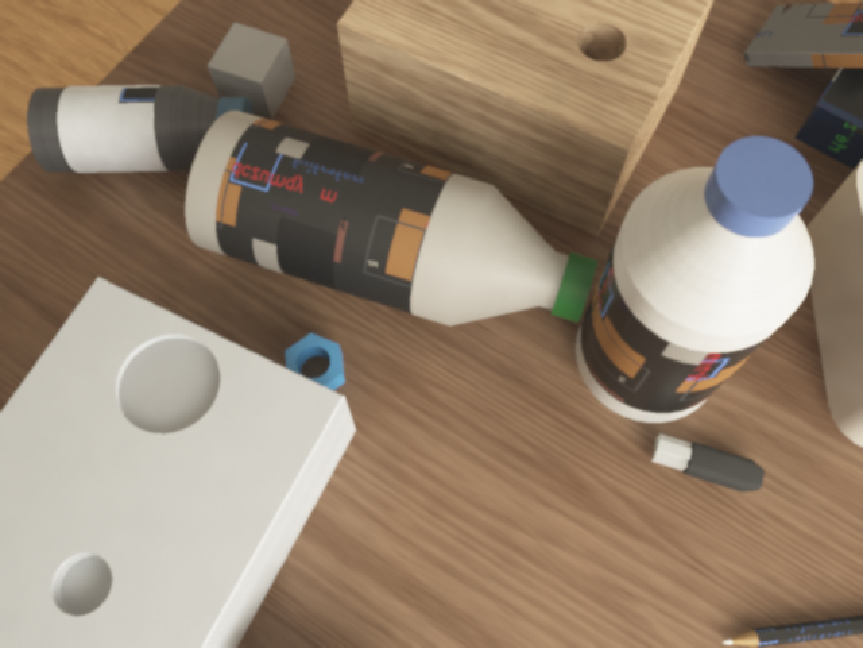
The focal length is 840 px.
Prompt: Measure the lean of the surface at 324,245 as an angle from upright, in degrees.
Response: 39 degrees

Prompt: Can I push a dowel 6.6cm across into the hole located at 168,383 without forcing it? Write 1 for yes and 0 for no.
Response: 0

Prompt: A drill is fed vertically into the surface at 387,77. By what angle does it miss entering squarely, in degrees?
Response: 90 degrees

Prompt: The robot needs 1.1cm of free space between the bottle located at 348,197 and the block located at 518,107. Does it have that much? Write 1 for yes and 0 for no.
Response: 1

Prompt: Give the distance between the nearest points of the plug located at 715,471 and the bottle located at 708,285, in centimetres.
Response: 0.8cm

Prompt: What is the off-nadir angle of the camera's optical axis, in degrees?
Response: 23 degrees

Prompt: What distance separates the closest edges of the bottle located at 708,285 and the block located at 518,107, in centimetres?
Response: 3.2cm

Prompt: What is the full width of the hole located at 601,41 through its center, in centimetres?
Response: 2.3cm

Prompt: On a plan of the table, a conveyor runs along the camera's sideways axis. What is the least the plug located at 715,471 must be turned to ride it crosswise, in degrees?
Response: 71 degrees

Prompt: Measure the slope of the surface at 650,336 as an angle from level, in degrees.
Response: 90 degrees

